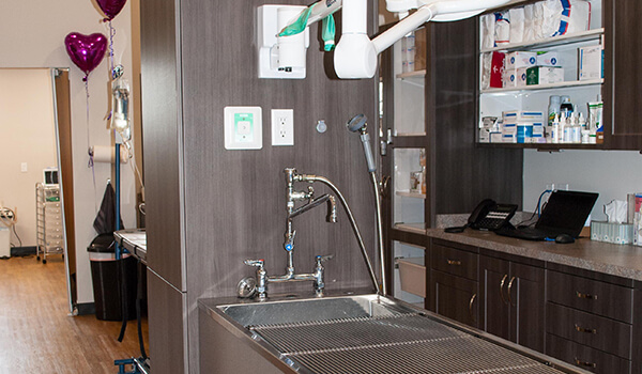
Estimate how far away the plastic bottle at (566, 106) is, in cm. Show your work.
Edge pixels: (567, 95), (567, 116)
True size: about 11.4 cm
Size in pixels = 116 - 95 = 21 px
Focal length: about 710 px
Distance from the camera = focal length * true size / size in pixels = 710 * 11.4 / 21 = 385.4 cm
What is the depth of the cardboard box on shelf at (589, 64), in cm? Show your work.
Edge pixels: (591, 45), (591, 79)
True size: about 16.9 cm
Size in pixels = 79 - 45 = 34 px
Distance from the camera = focal length * true size / size in pixels = 710 * 16.9 / 34 = 352.9 cm
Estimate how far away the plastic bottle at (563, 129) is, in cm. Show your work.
Edge pixels: (564, 112), (561, 142)
True size: about 16.0 cm
Size in pixels = sqrt((564 - 561)^2 + (142 - 112)^2) = 30 px
Distance from the camera = focal length * true size / size in pixels = 710 * 16.0 / 30 = 378.7 cm
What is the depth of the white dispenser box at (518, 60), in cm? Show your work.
Edge pixels: (504, 61), (537, 58)
True size: about 18.3 cm
Size in pixels = sqrt((537 - 504)^2 + (61 - 58)^2) = 33 px
Distance from the camera = focal length * true size / size in pixels = 710 * 18.3 / 33 = 393.7 cm
